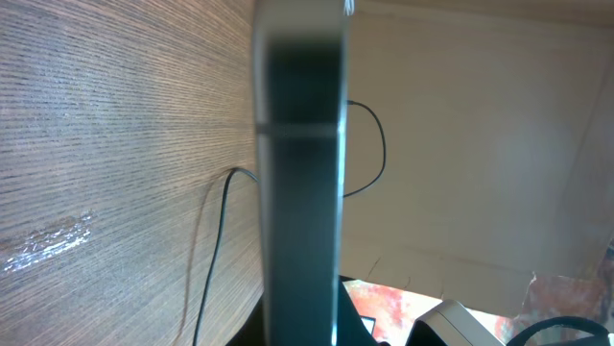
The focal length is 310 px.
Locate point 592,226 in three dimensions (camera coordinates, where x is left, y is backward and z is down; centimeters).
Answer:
(-71.3, -77.0, 13.1)

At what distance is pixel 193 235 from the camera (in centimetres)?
27.6

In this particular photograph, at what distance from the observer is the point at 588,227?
0.772 meters

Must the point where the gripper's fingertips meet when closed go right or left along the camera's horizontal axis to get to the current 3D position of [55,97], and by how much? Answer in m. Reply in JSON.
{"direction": "left", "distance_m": 0.107}

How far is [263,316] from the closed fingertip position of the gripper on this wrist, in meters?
0.032

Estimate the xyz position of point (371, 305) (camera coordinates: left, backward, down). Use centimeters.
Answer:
(-45.0, -217.4, 91.8)

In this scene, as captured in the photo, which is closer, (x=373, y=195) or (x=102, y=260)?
(x=102, y=260)

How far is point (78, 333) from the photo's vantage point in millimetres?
172

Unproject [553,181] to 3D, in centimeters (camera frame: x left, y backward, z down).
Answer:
(-61.3, -76.8, 1.8)

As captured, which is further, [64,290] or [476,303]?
[476,303]

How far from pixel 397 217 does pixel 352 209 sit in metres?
0.125

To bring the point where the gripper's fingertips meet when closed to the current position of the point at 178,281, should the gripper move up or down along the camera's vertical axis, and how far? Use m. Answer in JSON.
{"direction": "down", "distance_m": 0.059}

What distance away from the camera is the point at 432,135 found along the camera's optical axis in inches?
31.53

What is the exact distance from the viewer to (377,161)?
0.838 meters

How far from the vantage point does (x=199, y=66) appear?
0.228 m

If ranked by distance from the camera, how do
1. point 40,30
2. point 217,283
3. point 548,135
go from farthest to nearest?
point 548,135, point 217,283, point 40,30

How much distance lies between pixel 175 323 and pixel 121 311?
86mm

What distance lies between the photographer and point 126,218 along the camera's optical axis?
7.46 inches

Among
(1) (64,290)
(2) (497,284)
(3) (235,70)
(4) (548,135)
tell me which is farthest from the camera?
(2) (497,284)

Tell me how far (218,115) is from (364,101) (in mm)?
608

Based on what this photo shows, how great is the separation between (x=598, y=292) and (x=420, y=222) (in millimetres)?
2004

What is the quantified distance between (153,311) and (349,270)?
73.1cm

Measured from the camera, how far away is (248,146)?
0.359 m

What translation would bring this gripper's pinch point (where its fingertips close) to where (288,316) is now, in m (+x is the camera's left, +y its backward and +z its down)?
(0.003, 0.039, -0.008)

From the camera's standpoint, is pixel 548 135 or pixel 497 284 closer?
pixel 548 135

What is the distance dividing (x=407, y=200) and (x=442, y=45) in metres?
0.401

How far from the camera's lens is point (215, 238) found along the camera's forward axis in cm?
32.3
